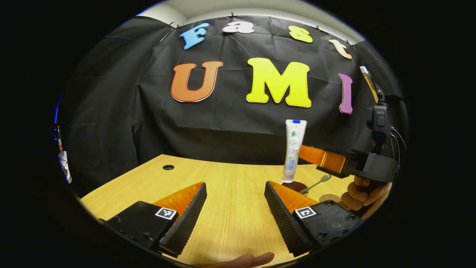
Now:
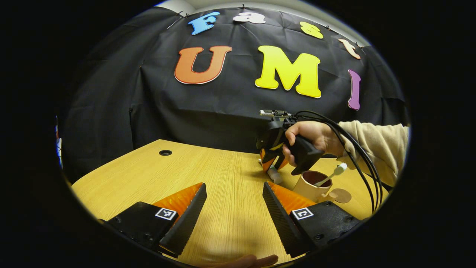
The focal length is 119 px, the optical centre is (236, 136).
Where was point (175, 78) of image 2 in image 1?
[172, 96]
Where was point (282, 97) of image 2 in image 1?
[273, 110]
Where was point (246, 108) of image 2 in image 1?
[240, 123]
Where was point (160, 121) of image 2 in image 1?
[161, 137]
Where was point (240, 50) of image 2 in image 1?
[231, 65]
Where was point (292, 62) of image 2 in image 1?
[281, 73]
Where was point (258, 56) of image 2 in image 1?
[248, 70]
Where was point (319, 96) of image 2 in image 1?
[309, 105]
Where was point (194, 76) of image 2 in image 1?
[189, 94]
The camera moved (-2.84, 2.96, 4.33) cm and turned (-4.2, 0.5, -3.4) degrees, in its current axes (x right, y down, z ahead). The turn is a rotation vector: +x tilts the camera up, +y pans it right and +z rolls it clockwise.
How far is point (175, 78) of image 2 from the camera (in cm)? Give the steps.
Same point in image 1: (172, 96)
Lens distortion: too large to triangulate
Depth by eye ≈ 47.2 cm
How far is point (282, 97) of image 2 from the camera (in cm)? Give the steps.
Same point in image 1: (273, 110)
Lens distortion: too large to triangulate
Depth by eye ≈ 48.0 cm
